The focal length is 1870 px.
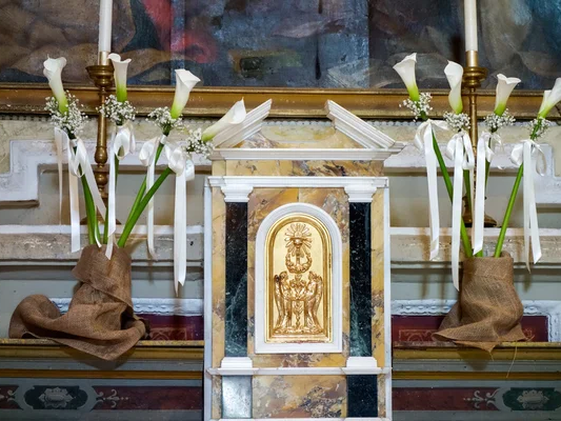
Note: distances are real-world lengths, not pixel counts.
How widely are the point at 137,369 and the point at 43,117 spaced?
87.9 inches

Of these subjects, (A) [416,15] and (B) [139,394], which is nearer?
(B) [139,394]

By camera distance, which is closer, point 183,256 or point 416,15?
point 183,256

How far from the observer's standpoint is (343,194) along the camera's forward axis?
22.2ft

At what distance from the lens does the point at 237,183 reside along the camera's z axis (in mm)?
6709

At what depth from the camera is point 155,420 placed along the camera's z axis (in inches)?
262

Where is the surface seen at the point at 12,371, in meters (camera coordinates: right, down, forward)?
(-0.95, 0.57, 6.64)

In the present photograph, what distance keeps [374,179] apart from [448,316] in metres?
0.73

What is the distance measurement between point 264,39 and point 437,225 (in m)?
2.13

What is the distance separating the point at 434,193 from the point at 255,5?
83.2 inches

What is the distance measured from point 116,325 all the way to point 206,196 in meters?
0.57

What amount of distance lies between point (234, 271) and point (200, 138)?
51 centimetres

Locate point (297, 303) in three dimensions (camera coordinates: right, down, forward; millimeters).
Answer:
(60, 334, 6715)

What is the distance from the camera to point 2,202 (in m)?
8.40

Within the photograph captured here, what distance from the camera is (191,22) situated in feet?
29.0

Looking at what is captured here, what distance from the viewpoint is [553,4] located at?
899cm

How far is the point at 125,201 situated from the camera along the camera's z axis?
8.58 meters

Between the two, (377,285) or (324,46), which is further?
(324,46)

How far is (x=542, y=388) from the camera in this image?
267 inches

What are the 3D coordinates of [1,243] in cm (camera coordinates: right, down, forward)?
(-107, 13, 719)

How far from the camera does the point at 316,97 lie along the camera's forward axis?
872 centimetres
